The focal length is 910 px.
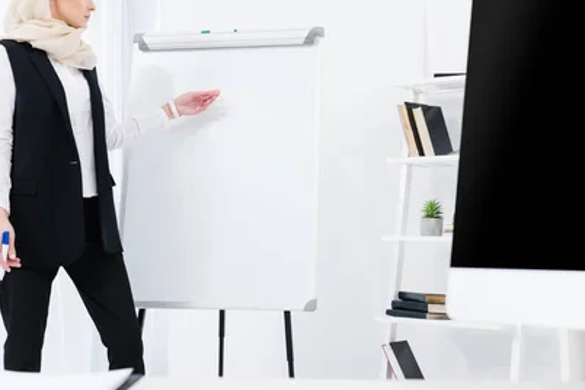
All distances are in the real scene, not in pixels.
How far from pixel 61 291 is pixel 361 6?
155cm

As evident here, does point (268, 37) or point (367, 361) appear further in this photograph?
point (367, 361)

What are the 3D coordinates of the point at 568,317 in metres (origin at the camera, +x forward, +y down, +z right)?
(0.72, 0.10, 0.22)

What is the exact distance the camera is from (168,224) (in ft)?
9.27

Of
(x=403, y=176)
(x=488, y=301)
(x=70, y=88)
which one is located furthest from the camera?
(x=403, y=176)

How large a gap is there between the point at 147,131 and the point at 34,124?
1.50ft

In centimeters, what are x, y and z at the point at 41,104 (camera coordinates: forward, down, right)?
(241, -24, -67)

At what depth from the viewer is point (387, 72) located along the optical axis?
3444mm

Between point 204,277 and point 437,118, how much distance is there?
99 centimetres

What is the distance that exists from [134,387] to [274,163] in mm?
1942

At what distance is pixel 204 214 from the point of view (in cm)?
281

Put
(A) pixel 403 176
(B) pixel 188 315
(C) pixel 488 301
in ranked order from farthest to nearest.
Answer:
(B) pixel 188 315
(A) pixel 403 176
(C) pixel 488 301

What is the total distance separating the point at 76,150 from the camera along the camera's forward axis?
244cm

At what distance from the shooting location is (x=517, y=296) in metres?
0.76

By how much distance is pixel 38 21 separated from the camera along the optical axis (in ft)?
8.26

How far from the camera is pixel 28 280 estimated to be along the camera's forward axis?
2.37m

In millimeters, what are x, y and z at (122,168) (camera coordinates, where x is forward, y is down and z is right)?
(2882, -86, -538)

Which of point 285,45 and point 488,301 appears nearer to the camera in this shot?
point 488,301

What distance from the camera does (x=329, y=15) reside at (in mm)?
3553

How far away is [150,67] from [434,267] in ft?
4.13

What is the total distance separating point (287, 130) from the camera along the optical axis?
278cm

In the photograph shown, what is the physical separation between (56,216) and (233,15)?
1.57 m

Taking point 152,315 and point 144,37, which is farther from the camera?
point 152,315
